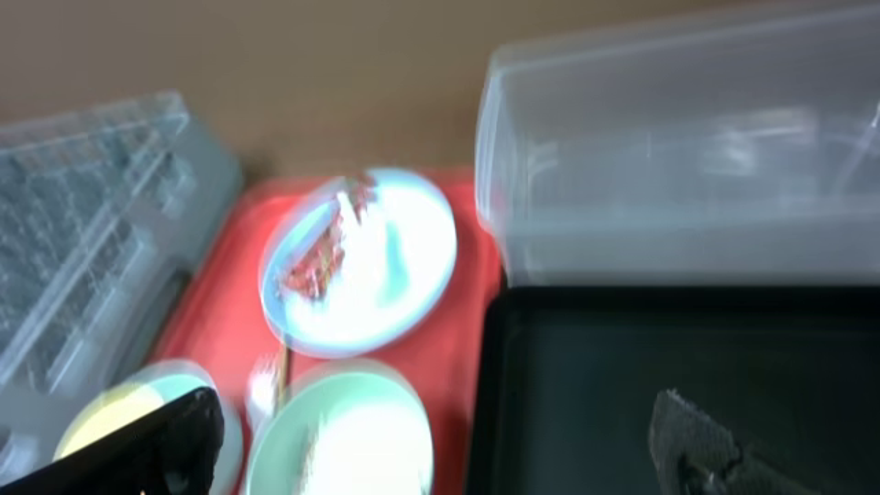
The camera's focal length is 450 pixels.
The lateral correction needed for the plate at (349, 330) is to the left.
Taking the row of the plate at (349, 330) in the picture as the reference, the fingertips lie below it.
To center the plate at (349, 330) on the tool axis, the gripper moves 7.3 cm to the left and 14.8 cm down.
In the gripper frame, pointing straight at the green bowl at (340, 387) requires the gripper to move down.
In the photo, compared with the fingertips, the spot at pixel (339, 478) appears lower.
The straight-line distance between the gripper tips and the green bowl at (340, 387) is 23.4 cm.
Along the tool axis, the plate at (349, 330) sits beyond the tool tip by 23.9 cm.
